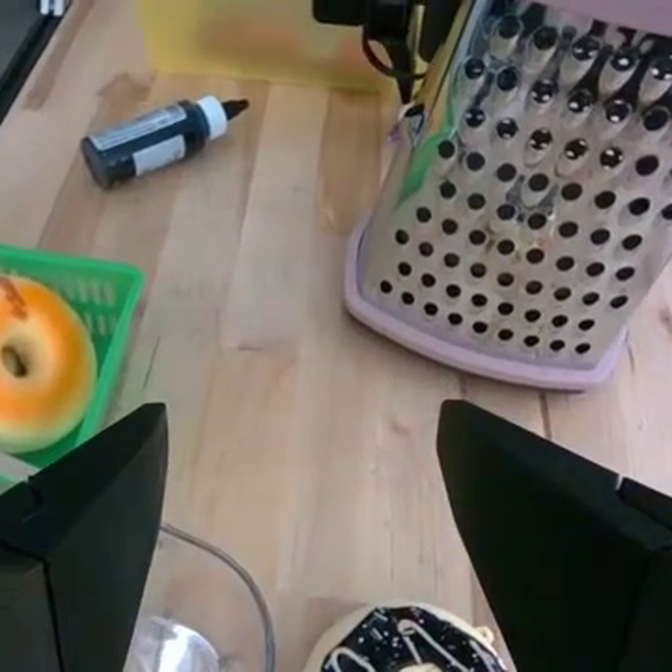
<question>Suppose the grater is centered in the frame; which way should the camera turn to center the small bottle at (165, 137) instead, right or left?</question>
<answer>left</answer>
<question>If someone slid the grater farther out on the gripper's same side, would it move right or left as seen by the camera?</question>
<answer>right</answer>
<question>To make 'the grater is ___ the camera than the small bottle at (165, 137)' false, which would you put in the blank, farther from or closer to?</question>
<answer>farther from</answer>
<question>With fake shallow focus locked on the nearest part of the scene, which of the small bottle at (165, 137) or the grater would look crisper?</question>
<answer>the grater</answer>
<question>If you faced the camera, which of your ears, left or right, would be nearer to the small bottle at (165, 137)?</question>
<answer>right</answer>
